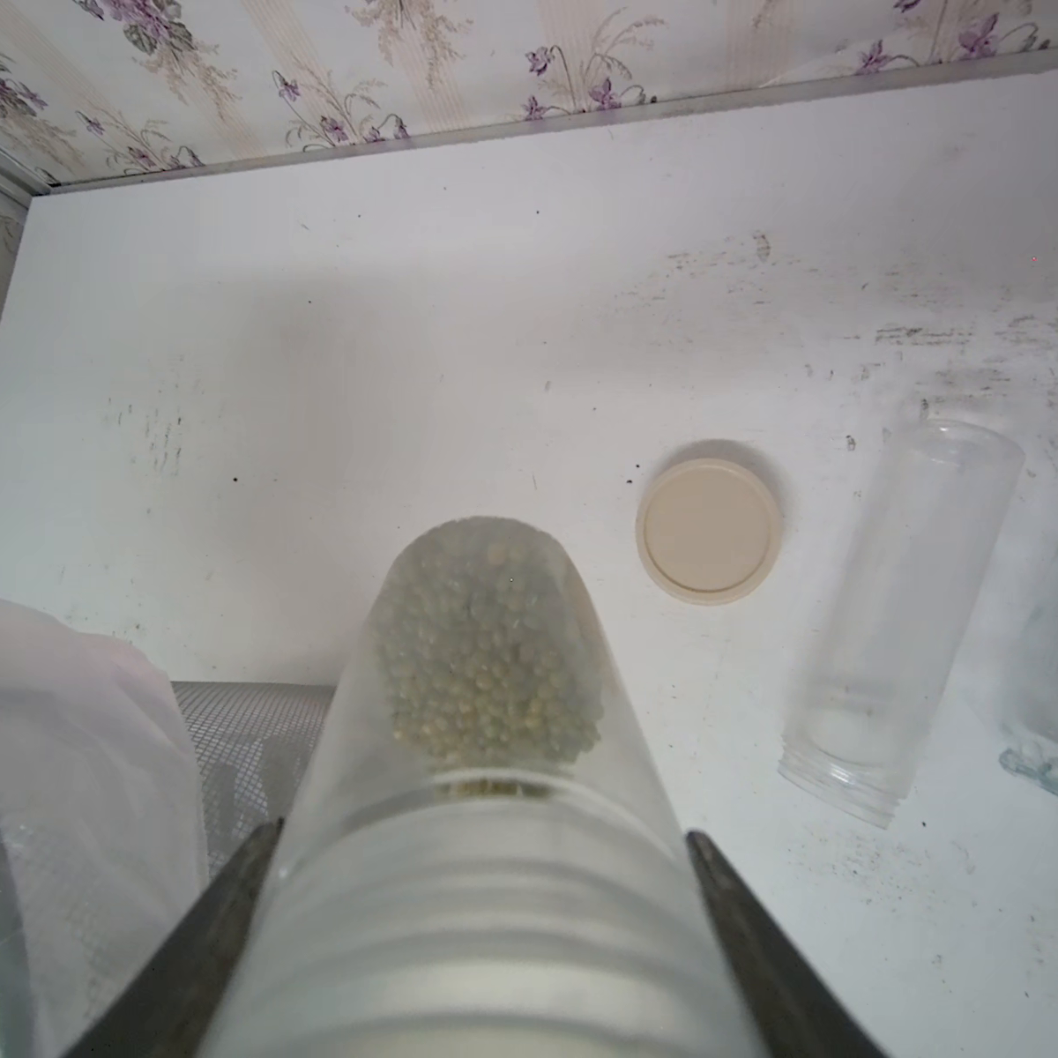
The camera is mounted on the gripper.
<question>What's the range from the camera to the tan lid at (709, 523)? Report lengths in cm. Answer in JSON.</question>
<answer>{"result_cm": 35.2}</answer>
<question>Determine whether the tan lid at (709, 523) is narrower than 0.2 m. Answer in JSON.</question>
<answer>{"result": true}</answer>
